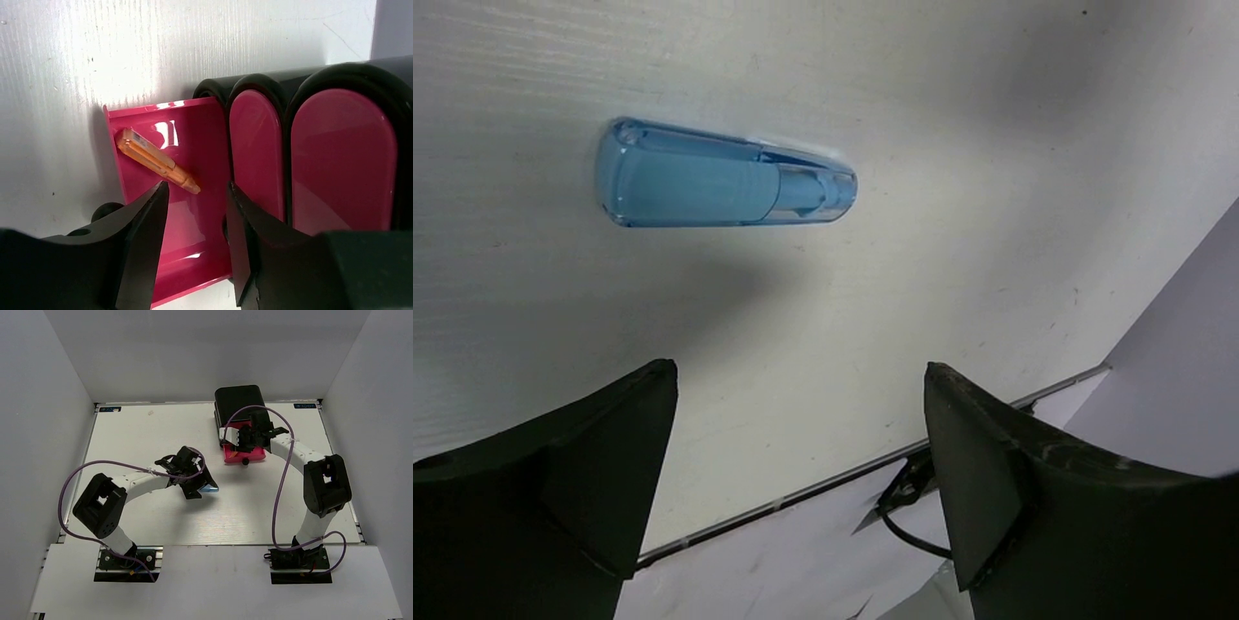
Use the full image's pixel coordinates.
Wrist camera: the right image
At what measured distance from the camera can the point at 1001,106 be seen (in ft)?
0.68

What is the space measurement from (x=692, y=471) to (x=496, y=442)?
0.583ft

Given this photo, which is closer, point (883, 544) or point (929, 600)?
point (883, 544)

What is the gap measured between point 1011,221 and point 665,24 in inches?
8.16

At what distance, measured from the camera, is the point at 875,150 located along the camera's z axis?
0.18 meters

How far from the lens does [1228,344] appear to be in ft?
1.81

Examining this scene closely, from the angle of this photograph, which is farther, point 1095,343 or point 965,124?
point 1095,343

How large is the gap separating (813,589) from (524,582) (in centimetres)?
53.5

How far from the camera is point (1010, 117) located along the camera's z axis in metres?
0.21

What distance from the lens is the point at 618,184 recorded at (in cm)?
12.7

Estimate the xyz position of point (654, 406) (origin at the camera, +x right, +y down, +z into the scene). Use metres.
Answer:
(-0.041, 0.023, 0.130)

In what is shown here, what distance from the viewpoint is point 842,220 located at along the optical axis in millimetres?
197

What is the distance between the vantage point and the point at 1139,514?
1.95 inches

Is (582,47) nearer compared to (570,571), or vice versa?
(570,571)

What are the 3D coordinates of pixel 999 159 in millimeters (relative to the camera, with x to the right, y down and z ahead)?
(83, -71, 229)

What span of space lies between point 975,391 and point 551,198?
0.12 meters

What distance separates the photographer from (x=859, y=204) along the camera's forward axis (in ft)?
0.64

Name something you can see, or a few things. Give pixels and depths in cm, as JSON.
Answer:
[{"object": "short light-blue cylinder", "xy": [723, 191], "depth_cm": 14.4}]
